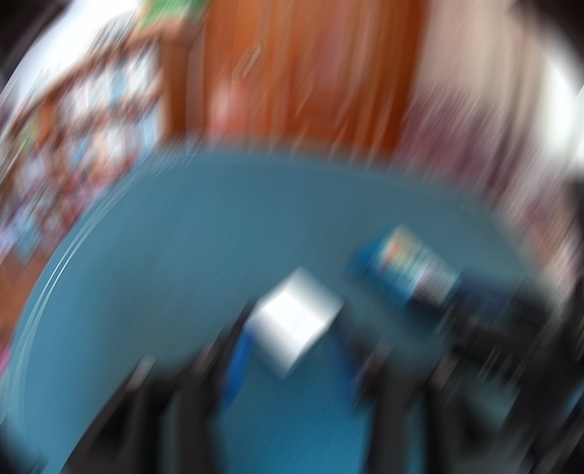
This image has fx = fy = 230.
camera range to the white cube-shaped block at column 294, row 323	9.9 centimetres
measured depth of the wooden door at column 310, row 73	62.0 centimetres
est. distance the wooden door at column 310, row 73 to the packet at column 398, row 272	82.4 centimetres
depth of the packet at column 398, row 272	16.3 centimetres
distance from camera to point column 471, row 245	24.3 centimetres
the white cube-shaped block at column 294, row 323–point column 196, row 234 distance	14.6 centimetres
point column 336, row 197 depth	27.0 centimetres
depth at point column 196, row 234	19.9 centimetres
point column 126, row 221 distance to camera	20.1 centimetres
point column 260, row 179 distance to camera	28.1 centimetres
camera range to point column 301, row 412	10.8 centimetres
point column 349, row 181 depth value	30.6 centimetres
